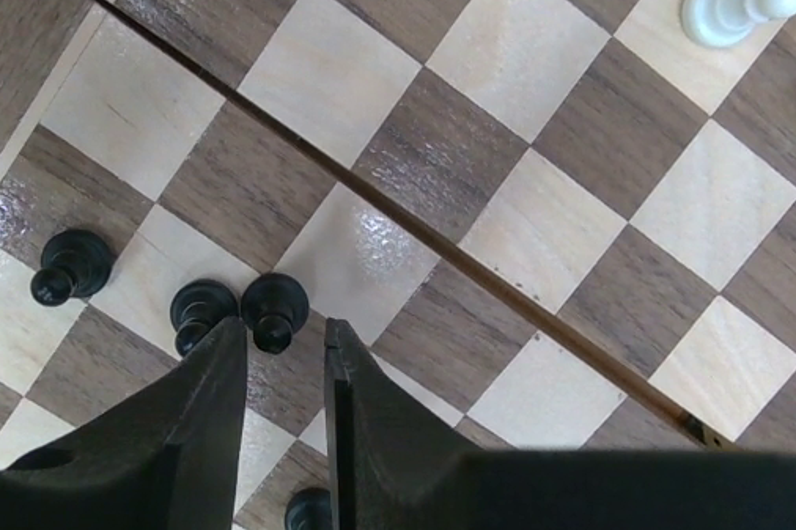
1. How distant is the black pawn at x=277, y=301 from the gripper fingertips? Answer in millimetres.
8 millimetres
